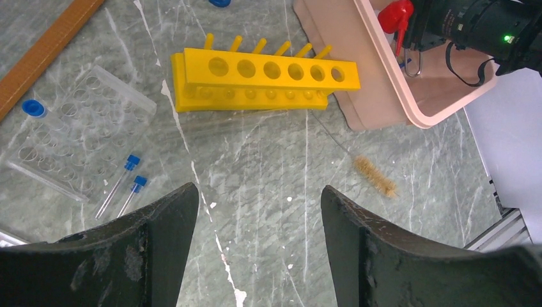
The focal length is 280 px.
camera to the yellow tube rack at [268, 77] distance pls 336 millimetres
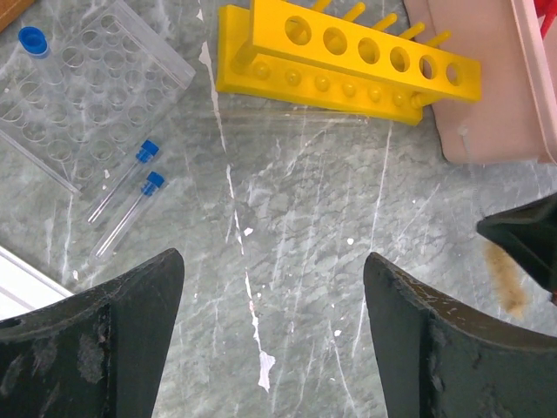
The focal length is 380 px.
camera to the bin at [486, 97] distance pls 357 millimetres
